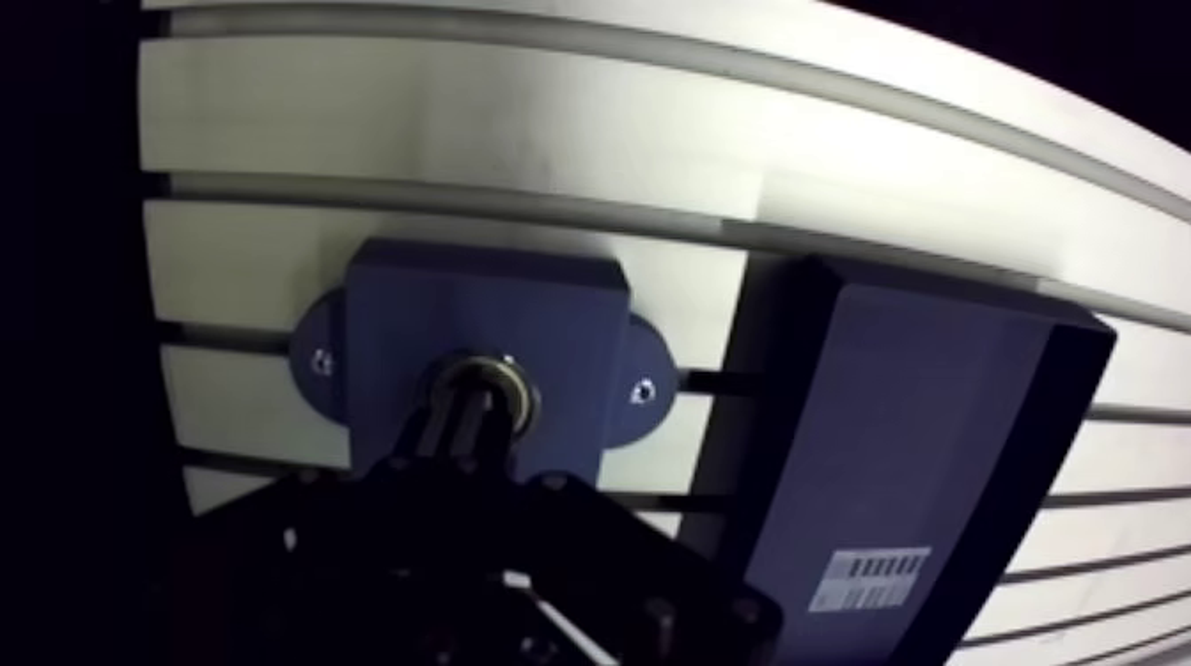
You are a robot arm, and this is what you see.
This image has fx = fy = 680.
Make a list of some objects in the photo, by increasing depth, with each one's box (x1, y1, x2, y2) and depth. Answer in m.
- blue mounting block: [291, 239, 677, 482], 0.185 m
- dark blue box: [681, 257, 1115, 666], 0.228 m

